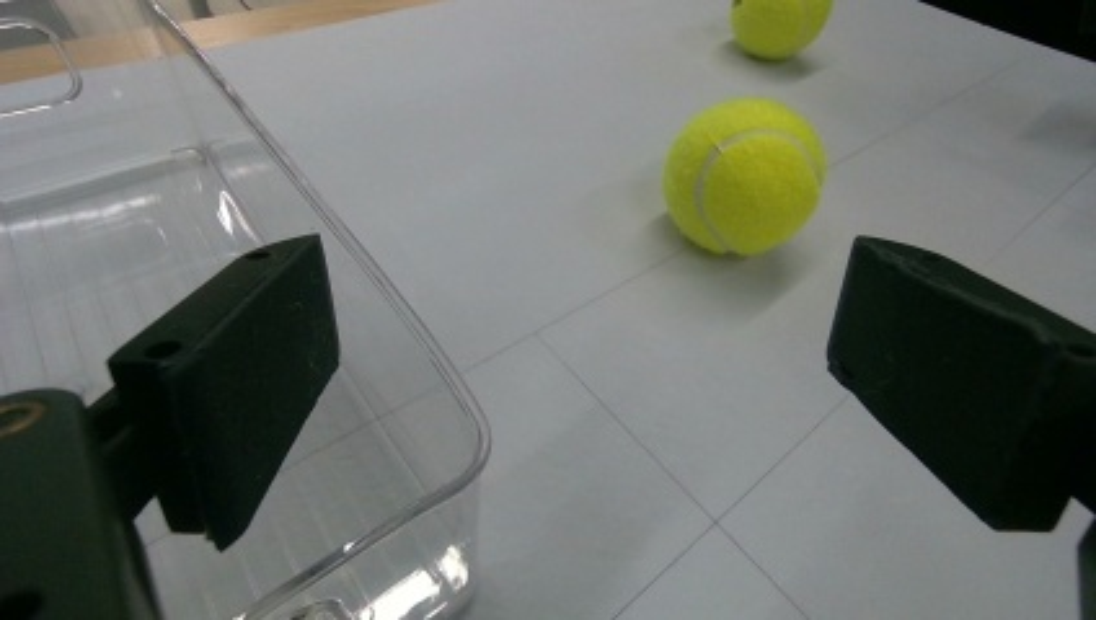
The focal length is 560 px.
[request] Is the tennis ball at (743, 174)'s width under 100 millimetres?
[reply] Yes.
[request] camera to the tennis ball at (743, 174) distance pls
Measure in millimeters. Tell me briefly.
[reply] The estimated depth of the tennis ball at (743, 174) from the camera is 214 millimetres.
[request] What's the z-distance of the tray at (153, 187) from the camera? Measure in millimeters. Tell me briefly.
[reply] The depth of the tray at (153, 187) is 252 millimetres.
